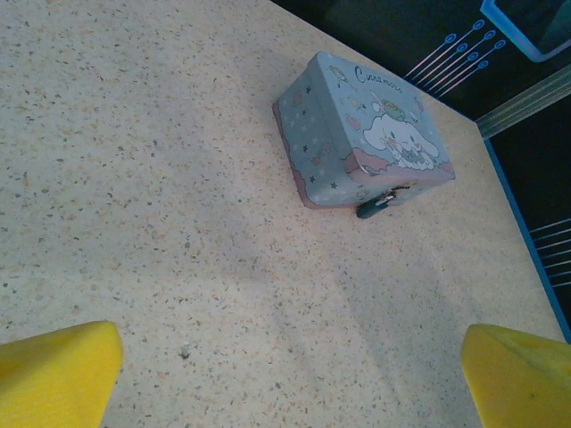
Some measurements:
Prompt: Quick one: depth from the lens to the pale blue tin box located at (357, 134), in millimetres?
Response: Close to 295 mm.

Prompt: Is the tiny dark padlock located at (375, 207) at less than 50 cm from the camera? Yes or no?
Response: Yes

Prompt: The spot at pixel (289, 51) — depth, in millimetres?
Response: Maybe 427 mm.

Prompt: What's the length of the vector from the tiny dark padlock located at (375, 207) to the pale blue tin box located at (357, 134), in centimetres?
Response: My estimate is 9.5 cm.

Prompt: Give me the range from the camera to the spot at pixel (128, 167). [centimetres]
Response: The spot at pixel (128, 167) sits about 24.4 cm away.

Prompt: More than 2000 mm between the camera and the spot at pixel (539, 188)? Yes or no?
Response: No

